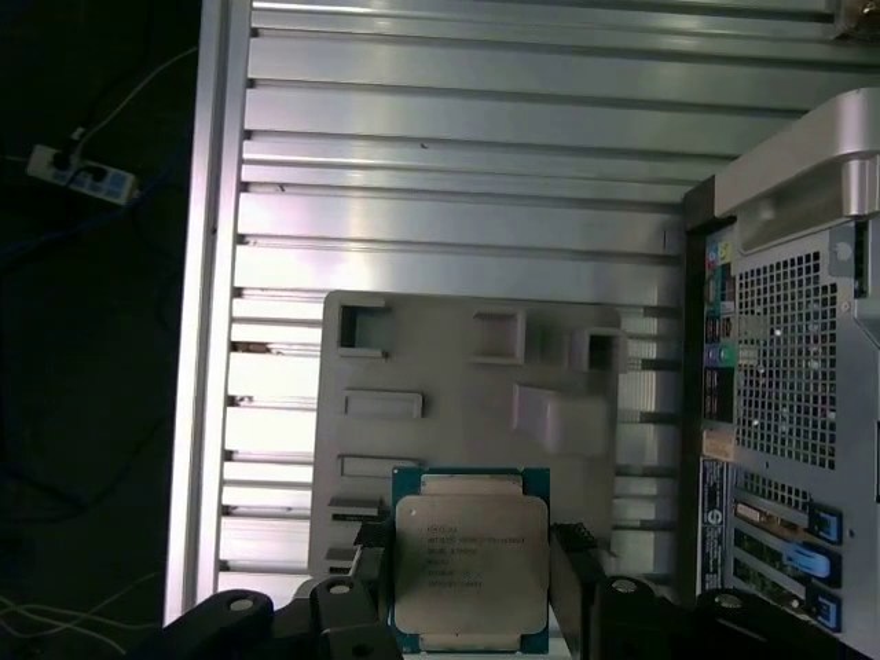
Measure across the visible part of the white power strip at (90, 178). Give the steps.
Real size ≈ 24.4 cm
Edge pixels: (31, 158), (135, 193)
Size in pixels = sqrt((135 - 31)^2 + (193 - 158)^2) = 110 px
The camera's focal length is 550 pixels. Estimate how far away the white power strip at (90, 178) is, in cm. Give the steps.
Distance = focal length * real size / size in pixels = 550 * 24.4 / 110 = 122.0 cm
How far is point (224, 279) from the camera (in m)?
0.401
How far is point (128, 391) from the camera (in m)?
1.196
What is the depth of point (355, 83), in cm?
41.0
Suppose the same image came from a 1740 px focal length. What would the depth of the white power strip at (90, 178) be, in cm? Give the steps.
Distance = focal length * real size / size in pixels = 1740 * 24.4 / 110 = 386.0 cm
